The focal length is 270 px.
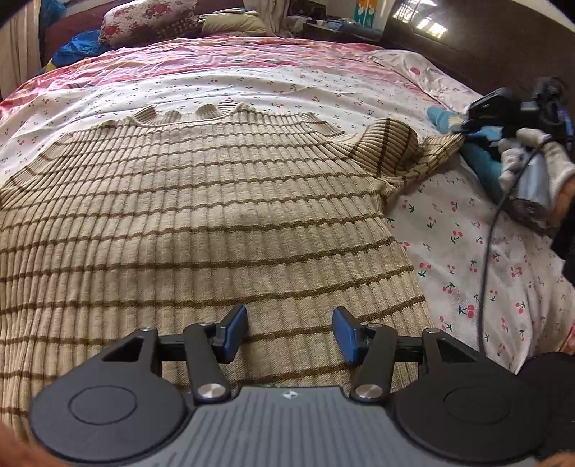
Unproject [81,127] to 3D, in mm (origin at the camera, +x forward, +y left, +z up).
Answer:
(281, 314, 184)

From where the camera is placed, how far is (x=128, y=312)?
0.144 meters

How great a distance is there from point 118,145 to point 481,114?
1.418 feet

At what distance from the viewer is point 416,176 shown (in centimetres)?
26.0

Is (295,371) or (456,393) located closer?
(456,393)

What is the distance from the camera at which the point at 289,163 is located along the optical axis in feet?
0.817

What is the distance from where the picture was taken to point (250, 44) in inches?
27.65

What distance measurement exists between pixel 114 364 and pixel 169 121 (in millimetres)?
315

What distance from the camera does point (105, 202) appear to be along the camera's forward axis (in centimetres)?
18.9

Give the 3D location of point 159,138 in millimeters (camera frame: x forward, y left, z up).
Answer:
(257, 146, 125)

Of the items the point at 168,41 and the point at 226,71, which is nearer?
the point at 226,71

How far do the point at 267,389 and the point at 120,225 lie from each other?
0.182 meters

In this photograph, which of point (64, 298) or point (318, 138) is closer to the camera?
point (64, 298)

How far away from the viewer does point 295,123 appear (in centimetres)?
30.7

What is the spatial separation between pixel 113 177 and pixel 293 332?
21.5 cm

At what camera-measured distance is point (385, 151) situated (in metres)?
0.253

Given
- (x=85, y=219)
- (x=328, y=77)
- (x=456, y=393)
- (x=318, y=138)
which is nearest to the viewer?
(x=456, y=393)

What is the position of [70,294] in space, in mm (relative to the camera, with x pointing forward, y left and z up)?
(137, 151, -31)

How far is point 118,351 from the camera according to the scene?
7.2cm

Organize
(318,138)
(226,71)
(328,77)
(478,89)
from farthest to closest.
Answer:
(478,89) → (328,77) → (226,71) → (318,138)

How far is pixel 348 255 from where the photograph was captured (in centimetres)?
19.7

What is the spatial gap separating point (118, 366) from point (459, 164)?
18.50 inches

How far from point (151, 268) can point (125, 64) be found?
2.296 ft
